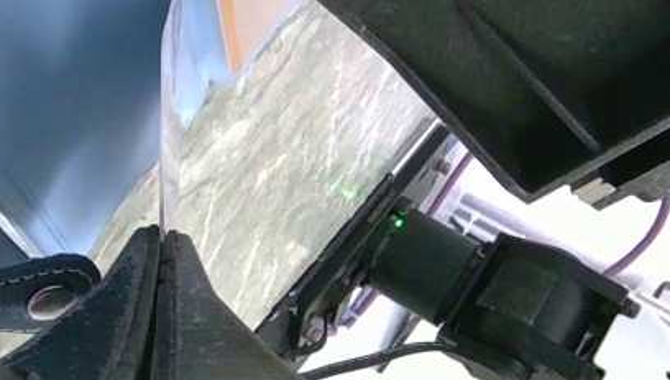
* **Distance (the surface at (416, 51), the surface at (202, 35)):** 5 centimetres
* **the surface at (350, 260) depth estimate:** 47 centimetres
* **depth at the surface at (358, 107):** 36 centimetres
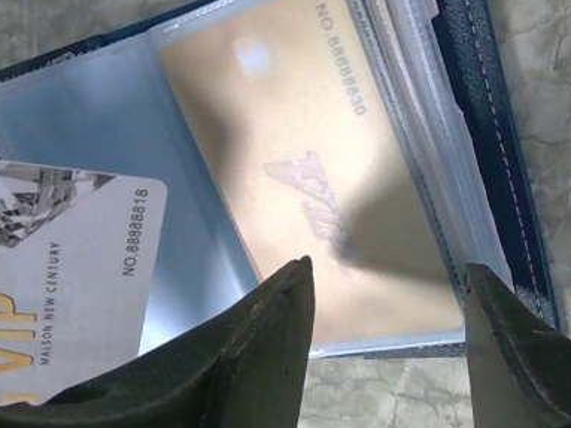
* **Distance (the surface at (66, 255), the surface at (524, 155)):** 11 centimetres
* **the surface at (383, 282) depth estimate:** 16 centimetres
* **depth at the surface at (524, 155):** 14 centimetres
